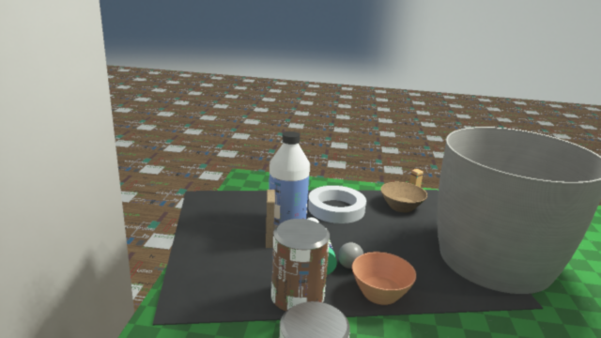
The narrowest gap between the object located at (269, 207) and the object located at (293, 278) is 9.3 centimeters.
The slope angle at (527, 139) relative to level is 90°.
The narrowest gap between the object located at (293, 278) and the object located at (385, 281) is 4.1 centimeters.
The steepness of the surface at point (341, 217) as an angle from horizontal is 90°.
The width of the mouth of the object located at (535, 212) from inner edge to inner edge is 22.1 centimeters.
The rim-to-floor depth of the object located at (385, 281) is 3.3 centimeters.
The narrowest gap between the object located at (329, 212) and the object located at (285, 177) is 2.8 centimeters.
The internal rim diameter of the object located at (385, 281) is 8.7 centimeters.
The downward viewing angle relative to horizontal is 23°.
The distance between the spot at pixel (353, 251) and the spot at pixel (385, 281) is 6.4 centimeters.
